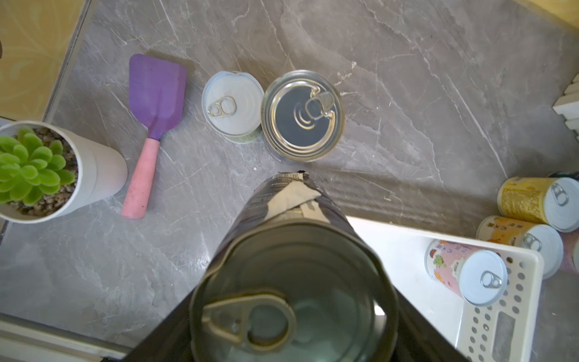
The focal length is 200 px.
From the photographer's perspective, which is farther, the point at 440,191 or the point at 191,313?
the point at 440,191

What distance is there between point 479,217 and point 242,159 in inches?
16.38

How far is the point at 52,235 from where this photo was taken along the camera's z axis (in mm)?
276

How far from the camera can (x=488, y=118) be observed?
354 millimetres

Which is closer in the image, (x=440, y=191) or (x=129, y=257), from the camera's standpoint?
(x=129, y=257)

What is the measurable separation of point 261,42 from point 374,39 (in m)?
0.184

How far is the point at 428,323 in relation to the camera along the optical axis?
0.066m

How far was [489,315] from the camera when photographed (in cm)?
30.8

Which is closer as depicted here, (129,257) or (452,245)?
(129,257)

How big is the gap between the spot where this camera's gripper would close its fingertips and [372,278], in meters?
0.040

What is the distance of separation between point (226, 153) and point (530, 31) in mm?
574

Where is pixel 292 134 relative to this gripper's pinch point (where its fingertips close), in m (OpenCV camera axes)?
(0.002, -0.090, 0.111)

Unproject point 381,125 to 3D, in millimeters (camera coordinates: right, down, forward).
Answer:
(148, -77, 331)

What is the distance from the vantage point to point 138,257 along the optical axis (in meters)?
0.289

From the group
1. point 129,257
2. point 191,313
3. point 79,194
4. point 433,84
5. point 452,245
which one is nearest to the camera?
point 191,313

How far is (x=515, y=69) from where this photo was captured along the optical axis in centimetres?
36.1

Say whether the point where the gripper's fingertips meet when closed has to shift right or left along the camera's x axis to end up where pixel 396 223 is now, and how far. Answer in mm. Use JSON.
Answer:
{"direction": "right", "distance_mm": 175}

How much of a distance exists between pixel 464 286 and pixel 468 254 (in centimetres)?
4.2

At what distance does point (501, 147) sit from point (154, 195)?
579 millimetres

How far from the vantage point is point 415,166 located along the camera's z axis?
33.9cm

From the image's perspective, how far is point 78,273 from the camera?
0.280 meters

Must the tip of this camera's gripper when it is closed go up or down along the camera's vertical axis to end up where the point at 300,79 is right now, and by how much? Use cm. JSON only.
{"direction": "up", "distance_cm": 14.1}

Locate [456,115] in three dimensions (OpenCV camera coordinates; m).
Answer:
(0.285, -0.096, 0.347)

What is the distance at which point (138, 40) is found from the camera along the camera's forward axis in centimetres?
28.6

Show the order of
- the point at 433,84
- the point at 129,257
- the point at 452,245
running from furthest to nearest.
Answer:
1. the point at 433,84
2. the point at 452,245
3. the point at 129,257

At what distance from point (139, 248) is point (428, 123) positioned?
486 millimetres

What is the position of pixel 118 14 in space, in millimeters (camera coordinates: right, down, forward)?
(-242, -211, 283)
